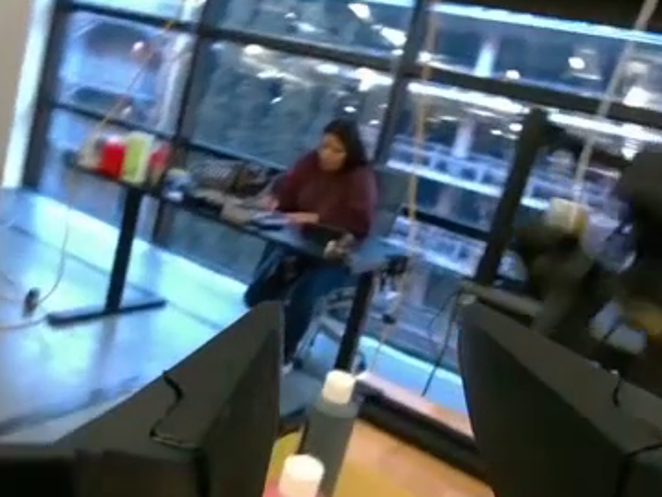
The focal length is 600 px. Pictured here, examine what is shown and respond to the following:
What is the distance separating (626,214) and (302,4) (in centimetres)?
399.2

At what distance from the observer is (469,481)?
78.4cm

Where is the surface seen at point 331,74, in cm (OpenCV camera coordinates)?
(0.5, -114.9, 389.3)

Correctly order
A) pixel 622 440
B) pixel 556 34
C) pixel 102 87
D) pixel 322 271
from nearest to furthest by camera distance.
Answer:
1. pixel 622 440
2. pixel 322 271
3. pixel 556 34
4. pixel 102 87

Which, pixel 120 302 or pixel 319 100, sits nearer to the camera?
pixel 120 302

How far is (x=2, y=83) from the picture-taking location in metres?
4.69

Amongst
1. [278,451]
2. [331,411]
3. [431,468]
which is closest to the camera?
[331,411]

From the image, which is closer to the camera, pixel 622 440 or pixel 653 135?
pixel 622 440

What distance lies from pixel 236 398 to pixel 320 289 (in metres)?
2.77

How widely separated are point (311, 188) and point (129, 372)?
1191 millimetres

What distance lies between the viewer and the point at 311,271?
2.82 m

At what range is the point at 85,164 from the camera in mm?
2692

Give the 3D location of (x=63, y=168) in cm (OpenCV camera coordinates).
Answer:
(-221.5, -66.3, 482.9)

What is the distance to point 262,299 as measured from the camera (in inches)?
122.68

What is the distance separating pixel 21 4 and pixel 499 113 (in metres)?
3.88

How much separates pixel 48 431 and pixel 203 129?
2.74 m

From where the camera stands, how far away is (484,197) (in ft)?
11.53

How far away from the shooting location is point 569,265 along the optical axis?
12.89 inches

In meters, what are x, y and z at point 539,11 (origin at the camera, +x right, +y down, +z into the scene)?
(1.159, -1.314, 3.277)

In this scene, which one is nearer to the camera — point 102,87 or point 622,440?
point 622,440

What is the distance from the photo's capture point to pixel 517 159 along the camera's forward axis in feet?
4.12

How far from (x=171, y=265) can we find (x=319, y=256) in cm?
235.6

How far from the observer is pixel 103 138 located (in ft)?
8.92
